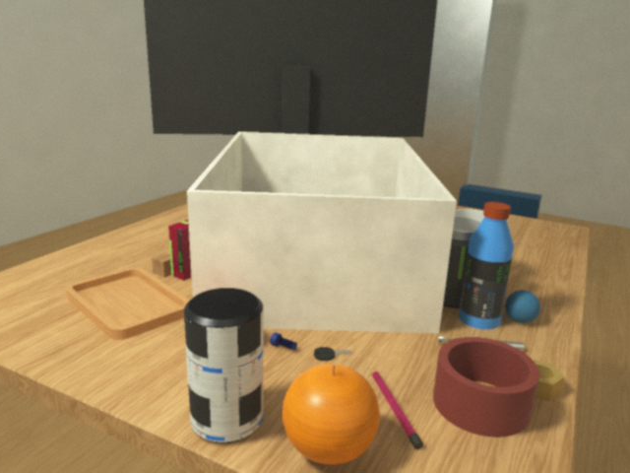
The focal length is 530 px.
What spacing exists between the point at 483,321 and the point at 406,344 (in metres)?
0.111

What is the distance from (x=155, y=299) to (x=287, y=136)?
0.401 meters

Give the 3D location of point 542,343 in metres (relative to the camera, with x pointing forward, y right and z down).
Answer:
(0.630, 0.276, 0.129)

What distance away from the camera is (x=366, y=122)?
45.32 inches

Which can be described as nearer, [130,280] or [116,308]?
[116,308]

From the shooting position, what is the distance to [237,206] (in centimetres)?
58.9

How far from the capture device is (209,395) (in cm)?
43.9

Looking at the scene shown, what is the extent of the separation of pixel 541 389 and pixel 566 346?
12.6 centimetres

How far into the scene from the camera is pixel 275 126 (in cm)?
112.6

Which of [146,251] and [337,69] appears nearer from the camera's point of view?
[146,251]

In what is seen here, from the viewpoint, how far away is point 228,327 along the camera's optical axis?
0.417 metres

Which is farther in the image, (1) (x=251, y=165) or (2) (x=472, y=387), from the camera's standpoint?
(1) (x=251, y=165)

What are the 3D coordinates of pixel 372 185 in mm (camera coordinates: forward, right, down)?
(986, 109, -96)

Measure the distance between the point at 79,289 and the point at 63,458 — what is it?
93.7 cm

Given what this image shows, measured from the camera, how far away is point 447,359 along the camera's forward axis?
507mm

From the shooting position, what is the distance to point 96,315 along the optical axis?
63.3cm

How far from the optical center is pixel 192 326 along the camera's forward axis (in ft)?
1.391
